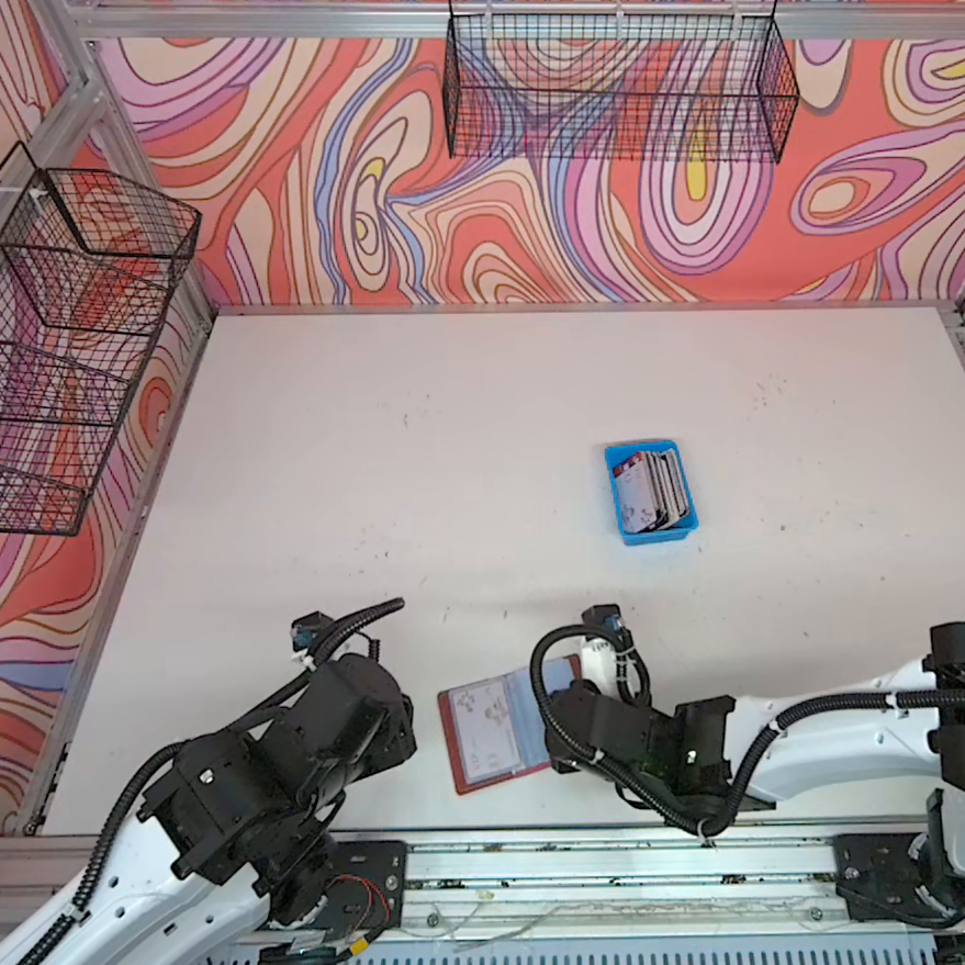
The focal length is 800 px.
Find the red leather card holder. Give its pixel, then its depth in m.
(495, 731), 0.827 m
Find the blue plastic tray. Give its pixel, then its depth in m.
(653, 491), 0.984 m
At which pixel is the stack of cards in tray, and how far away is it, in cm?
(653, 496), 97.6 cm
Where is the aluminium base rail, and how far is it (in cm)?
(601, 920), 73.6 cm
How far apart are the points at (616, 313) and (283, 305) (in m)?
0.53
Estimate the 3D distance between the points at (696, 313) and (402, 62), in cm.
57.3
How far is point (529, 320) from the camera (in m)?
1.28
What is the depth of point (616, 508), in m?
0.97
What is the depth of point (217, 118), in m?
1.03
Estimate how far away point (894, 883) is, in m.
0.74
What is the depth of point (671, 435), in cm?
108.6
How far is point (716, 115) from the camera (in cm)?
106.2
